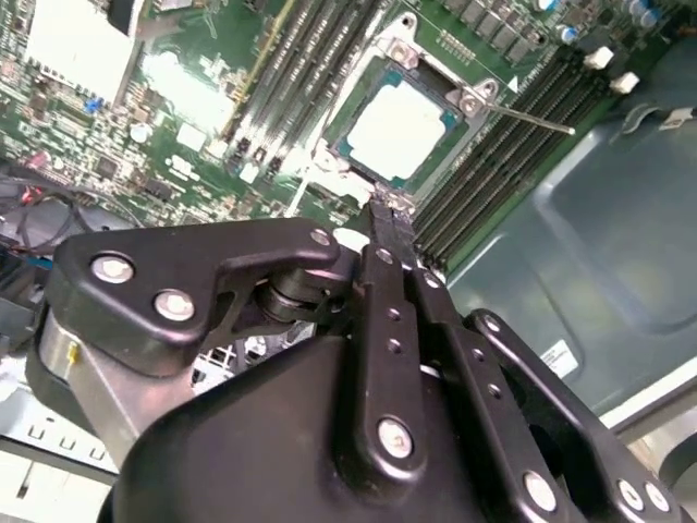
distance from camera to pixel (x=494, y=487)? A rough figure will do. About 7 cm
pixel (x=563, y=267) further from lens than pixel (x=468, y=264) No
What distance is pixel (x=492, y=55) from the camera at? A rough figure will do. About 22 cm
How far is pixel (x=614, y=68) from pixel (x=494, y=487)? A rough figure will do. About 22 cm
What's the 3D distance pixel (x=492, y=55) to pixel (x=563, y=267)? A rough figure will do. About 11 cm
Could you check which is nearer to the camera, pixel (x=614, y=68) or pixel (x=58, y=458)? Pixel (x=614, y=68)
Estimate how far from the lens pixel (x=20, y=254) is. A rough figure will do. About 24 cm
